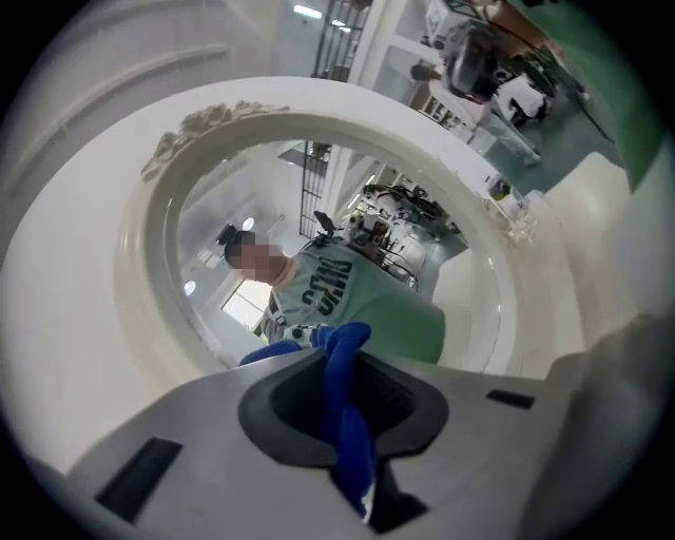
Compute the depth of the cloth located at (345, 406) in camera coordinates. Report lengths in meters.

0.074m

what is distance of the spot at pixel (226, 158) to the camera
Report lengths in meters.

0.232m

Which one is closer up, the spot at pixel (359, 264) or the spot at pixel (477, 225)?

the spot at pixel (477, 225)

